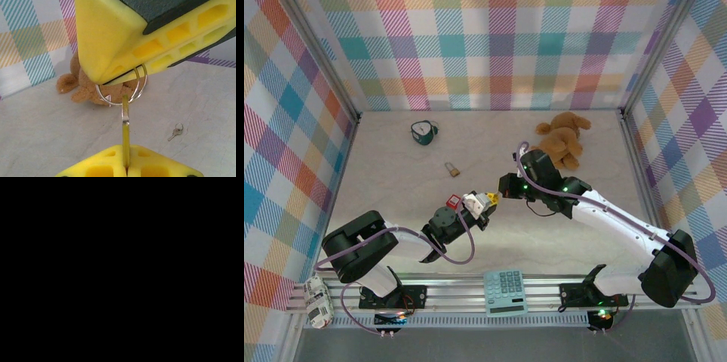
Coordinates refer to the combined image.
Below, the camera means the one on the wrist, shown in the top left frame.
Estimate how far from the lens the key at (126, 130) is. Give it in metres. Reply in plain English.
I'd estimate 0.076 m.
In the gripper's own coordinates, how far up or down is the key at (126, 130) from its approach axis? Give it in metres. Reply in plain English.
0.022 m up relative to the gripper axis.
